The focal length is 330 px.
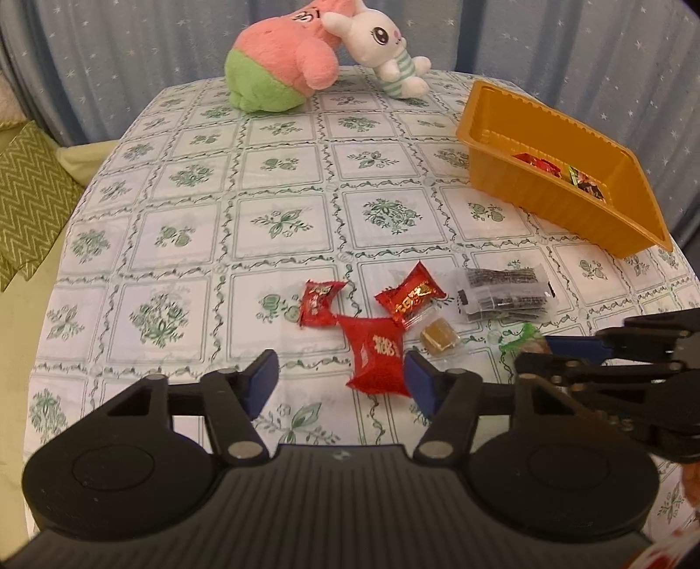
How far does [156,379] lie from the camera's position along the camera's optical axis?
84mm

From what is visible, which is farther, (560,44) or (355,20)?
(560,44)

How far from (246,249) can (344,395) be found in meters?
0.14

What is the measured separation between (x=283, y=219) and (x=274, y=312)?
0.09 meters

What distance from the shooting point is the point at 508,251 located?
271 millimetres

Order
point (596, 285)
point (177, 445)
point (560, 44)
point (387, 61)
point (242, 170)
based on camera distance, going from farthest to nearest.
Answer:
1. point (560, 44)
2. point (387, 61)
3. point (242, 170)
4. point (596, 285)
5. point (177, 445)

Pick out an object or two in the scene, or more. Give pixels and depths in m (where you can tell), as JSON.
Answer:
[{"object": "clear-wrapped brown candy", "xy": [438, 337]}, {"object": "white rabbit plush", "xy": [385, 48], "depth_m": 0.372}, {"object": "large red snack packet", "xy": [376, 355], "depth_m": 0.178}]

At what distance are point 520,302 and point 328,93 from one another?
42.0cm

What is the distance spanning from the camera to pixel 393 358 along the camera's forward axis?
0.598 ft

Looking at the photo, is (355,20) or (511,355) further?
(355,20)

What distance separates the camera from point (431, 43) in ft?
1.77

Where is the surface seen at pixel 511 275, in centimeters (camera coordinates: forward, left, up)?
(23.0, -13.2, 0.2)

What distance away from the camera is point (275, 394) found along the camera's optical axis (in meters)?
0.19

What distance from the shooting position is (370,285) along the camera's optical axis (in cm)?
24.7

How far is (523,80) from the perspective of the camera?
2.043ft

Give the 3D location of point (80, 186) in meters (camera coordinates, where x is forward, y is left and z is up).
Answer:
(0.787, 0.858, 0.297)

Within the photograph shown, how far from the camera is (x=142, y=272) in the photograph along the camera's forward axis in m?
0.24

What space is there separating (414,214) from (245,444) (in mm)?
265
